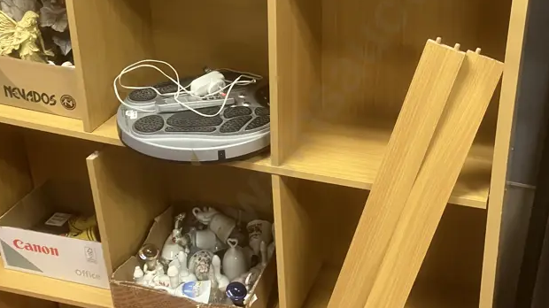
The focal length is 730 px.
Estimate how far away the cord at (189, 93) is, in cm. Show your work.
Opposite edges: (114, 92), (252, 104)
Physical size ≈ 29.4 cm
Apparent size = √((252 − 114)² + (104 − 92)²) = 139 px
Depth = focal length × physical size / apparent size = 730 × 29.4 / 139 = 154.4 cm
